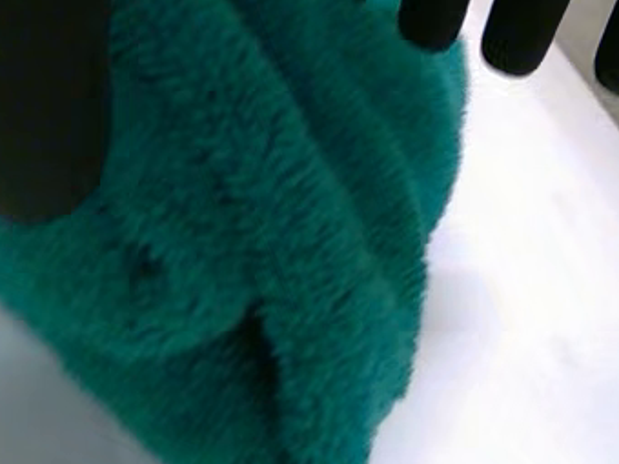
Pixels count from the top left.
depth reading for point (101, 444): 5 inches
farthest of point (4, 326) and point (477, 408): point (477, 408)
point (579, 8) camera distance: 25 inches
